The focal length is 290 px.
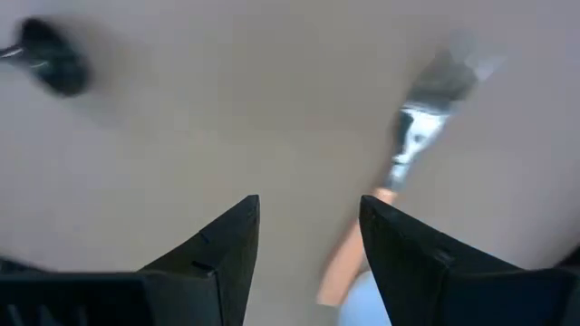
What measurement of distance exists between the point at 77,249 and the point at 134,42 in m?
0.210

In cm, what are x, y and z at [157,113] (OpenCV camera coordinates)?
(-8.4, -3.2, 18.6)

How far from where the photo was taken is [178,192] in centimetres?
22.1

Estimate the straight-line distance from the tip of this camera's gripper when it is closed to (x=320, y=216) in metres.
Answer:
0.111

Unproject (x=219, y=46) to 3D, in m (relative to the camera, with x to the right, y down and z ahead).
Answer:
(-0.039, -0.065, 0.161)

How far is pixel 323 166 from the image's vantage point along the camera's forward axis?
0.195 m

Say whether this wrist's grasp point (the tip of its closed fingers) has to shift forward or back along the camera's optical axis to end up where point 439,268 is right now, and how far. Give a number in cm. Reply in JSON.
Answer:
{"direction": "back", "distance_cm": 5.0}

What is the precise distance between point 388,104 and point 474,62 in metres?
0.046

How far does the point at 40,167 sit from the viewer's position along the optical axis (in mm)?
223

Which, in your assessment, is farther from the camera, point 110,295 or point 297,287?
point 297,287

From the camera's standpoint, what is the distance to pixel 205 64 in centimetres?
16.7

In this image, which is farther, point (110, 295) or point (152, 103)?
point (152, 103)

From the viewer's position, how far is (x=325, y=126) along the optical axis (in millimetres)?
179

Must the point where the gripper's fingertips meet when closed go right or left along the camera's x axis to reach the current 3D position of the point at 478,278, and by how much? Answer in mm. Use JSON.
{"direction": "right", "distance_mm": 21}

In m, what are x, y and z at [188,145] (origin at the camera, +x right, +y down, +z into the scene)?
(-0.069, -0.012, 0.198)

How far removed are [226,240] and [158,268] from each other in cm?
1.6

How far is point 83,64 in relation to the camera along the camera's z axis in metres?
0.175

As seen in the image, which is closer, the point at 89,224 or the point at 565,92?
the point at 565,92

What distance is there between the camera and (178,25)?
6.17 inches

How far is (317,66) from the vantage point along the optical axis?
159 mm

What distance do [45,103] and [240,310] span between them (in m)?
0.205

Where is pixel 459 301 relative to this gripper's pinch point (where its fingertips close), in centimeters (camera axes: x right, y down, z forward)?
(2.1, 0.7, -5.5)

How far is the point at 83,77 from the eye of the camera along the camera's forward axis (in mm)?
178

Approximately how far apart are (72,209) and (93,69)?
0.132 metres

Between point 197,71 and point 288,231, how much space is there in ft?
0.435

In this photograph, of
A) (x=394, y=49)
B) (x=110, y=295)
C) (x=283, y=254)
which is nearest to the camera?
(x=110, y=295)

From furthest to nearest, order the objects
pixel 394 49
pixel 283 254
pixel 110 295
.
pixel 283 254 → pixel 394 49 → pixel 110 295
